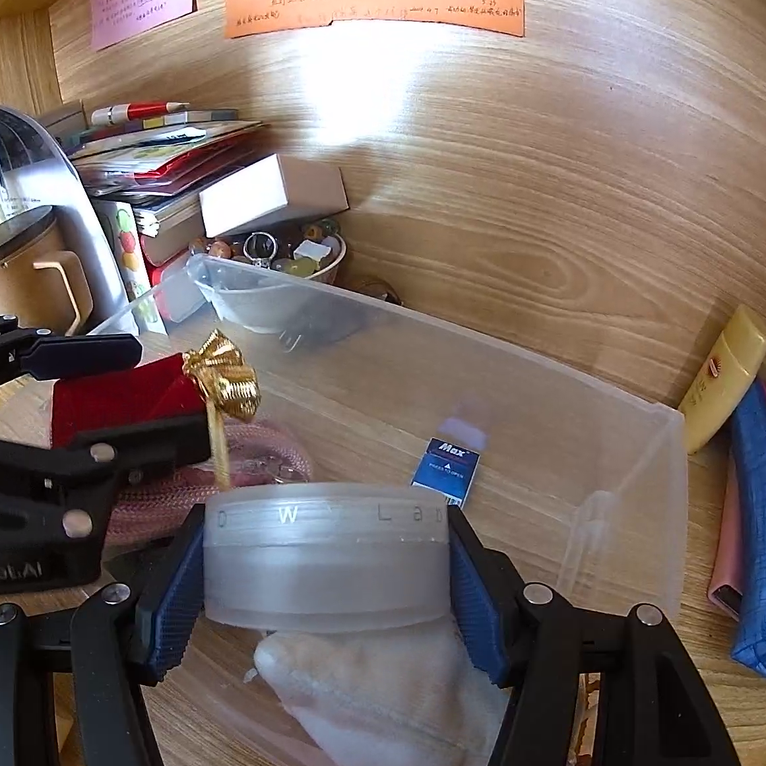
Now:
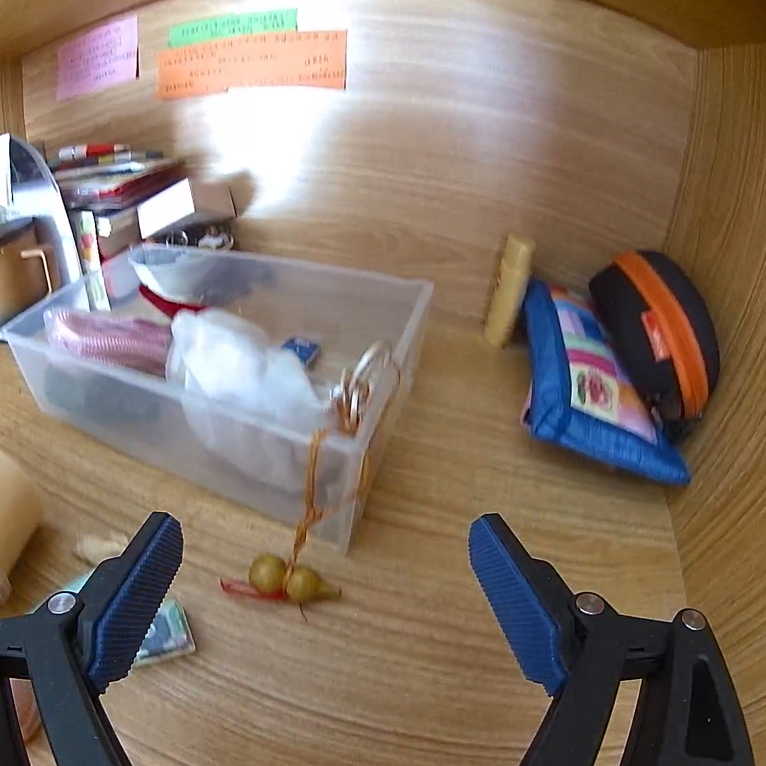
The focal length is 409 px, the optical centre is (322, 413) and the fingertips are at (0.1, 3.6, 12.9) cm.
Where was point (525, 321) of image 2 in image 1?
[735, 435]
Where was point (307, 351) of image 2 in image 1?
[461, 468]
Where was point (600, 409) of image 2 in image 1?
out of view
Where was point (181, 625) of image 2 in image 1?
out of view
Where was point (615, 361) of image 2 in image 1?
out of view
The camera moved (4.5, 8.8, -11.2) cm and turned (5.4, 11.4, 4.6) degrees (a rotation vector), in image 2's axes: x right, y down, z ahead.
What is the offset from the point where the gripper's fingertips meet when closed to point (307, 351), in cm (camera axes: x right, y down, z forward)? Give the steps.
Match in image 1: (461, 468)
Lens distortion: small
With the camera's turn undone = (461, 468) rotated by (-5.4, -11.4, -4.6) degrees = (382, 497)
Shift in y = 497 - 351 = 146 px
Pixels from centre = 497 - 413 = 84 px
Depth = (focal length * move down - pixels from centre * move ahead) / shift = (409 * 8.8 - 84 * (-11.2)) / 146 = (3599.2 - (-940.8)) / 146 = 4540 / 146 = 31.1 cm
Right of the camera = (x - centre x) * depth / focal length = (307 - 322) * 31.1 / 409 = -1.1 cm
Down from the camera = (y - centre y) * depth / focal length = (351 - 413) * 31.1 / 409 = -4.7 cm
From the fingertips = (right, down, depth) - fingertips = (-1.1, -4.7, 31.1) - (0.1, 3.6, 12.9) = (-1.2, -8.3, 18.2) cm
Between the fingers? no
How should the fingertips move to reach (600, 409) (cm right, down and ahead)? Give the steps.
Match in image 1: out of view, so can't triangulate
Estimated depth: about 20.2 cm
Right of the camera: about 16.5 cm
Down from the camera: about -0.2 cm
From the fingertips = (right, down, depth) - fingertips = (16.5, -0.2, 20.2) - (0.1, 3.6, 12.9) = (16.4, -3.8, 7.3) cm
Between the fingers? no
